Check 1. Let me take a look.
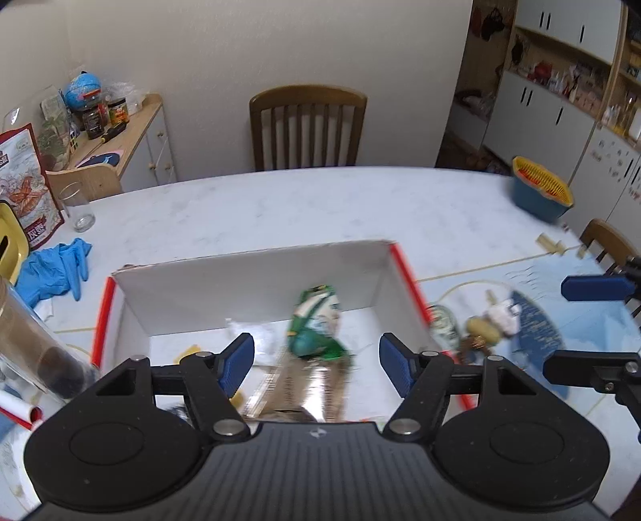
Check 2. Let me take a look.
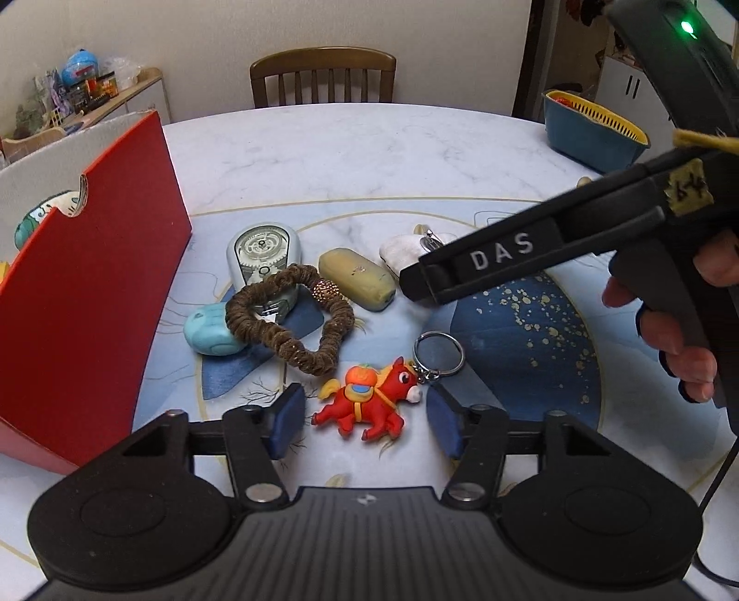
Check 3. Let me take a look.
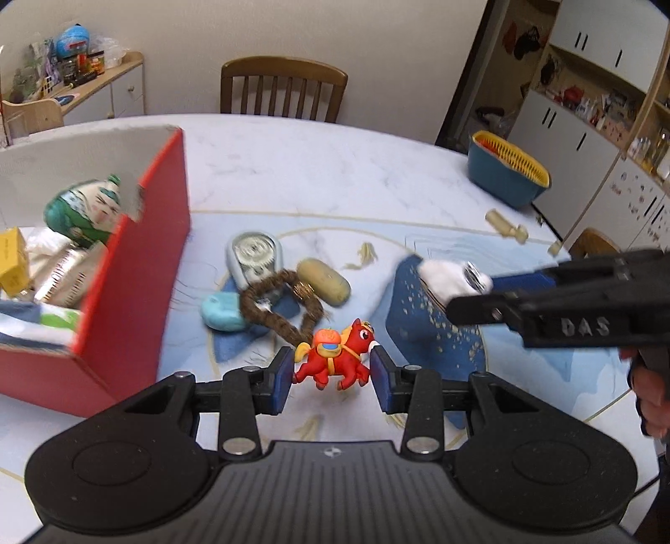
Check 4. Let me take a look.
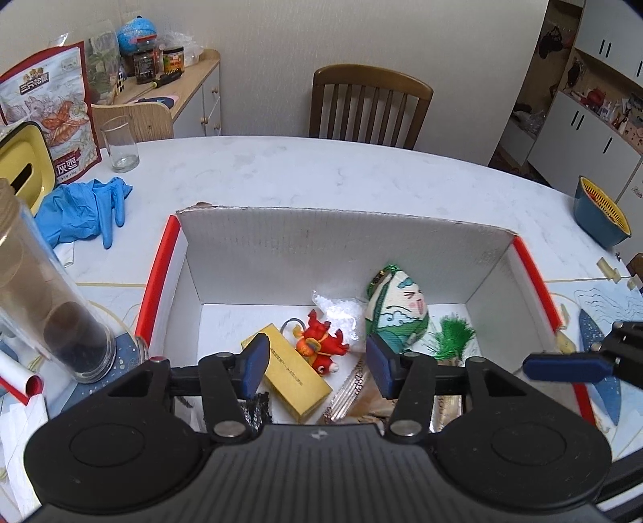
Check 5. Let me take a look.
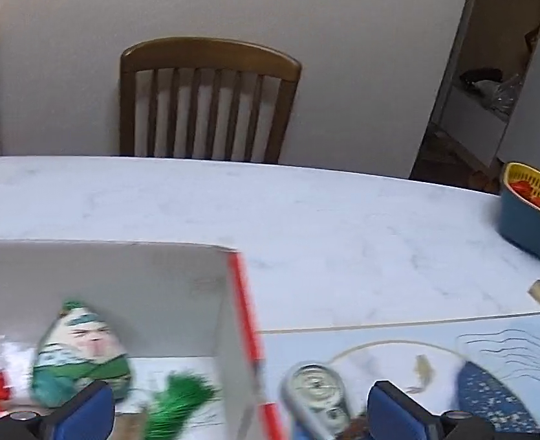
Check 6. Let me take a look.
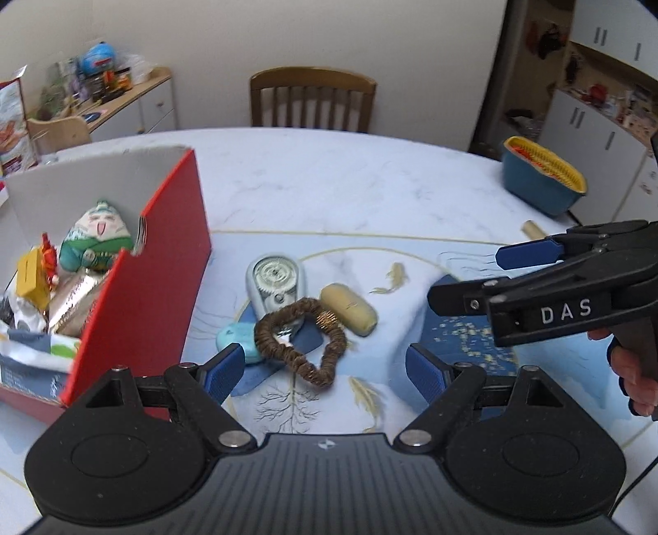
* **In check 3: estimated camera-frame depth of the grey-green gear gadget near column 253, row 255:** 26.8 centimetres.
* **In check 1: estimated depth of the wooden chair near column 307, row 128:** 110.3 centimetres.
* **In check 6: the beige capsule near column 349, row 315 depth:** 23.5 centimetres.
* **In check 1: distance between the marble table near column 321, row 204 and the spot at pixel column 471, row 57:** 298.1 centimetres.
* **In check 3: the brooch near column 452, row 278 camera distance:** 18.8 centimetres.
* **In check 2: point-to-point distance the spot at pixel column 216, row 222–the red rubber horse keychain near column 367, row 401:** 20.1 centimetres.
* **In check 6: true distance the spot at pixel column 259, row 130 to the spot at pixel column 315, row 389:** 46.6 centimetres.
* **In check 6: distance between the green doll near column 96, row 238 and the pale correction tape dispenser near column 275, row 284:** 16.9 centimetres.
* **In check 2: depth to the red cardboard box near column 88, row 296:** 12.2 centimetres.
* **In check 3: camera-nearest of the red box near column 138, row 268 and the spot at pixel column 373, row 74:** The red box near column 138, row 268.
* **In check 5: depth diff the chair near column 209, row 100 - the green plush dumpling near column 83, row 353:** 94.7 centimetres.
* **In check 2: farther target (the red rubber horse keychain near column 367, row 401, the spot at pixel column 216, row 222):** The spot at pixel column 216, row 222.
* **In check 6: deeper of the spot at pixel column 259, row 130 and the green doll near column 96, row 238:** The spot at pixel column 259, row 130.
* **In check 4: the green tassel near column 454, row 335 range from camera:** 26.8 centimetres.
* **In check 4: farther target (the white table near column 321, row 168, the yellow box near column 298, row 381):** The white table.
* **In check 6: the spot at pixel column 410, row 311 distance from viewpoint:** 26.2 centimetres.
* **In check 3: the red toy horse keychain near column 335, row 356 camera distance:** 15.3 centimetres.
